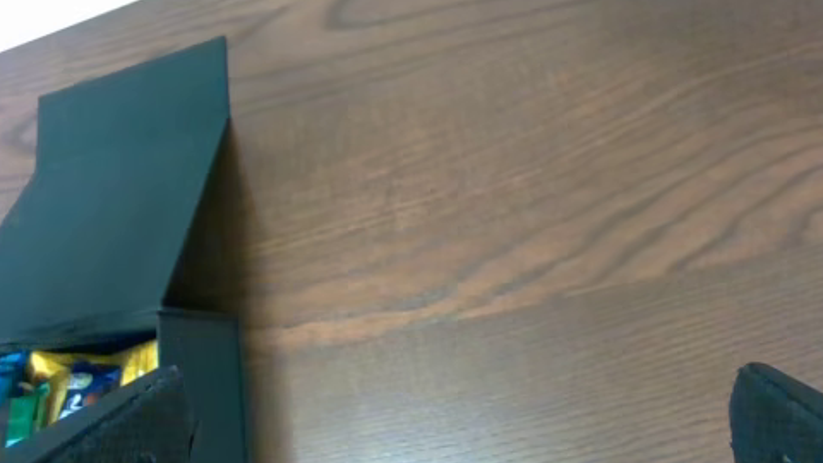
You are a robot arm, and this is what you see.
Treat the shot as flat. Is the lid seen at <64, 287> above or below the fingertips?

Above.

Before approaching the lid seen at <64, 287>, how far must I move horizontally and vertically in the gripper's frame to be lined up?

10.5 in left, 5.3 in down.

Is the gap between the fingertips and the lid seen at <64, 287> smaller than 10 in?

No.

